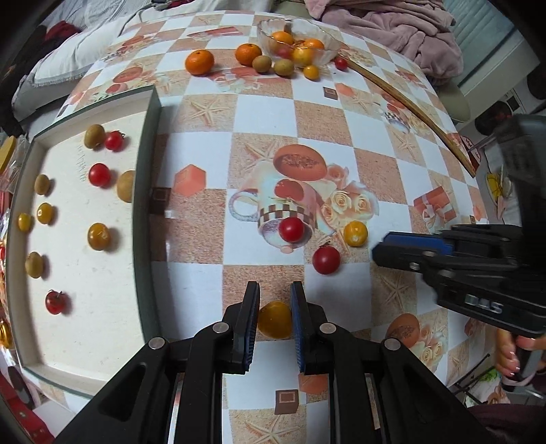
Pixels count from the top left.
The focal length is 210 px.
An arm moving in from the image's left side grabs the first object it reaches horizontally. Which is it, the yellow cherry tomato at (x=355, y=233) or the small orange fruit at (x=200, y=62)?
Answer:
The small orange fruit.
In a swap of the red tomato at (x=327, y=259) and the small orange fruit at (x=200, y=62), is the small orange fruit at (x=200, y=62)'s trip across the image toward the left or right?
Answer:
Right.
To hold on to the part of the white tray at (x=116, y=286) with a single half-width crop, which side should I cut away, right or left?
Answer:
Right.
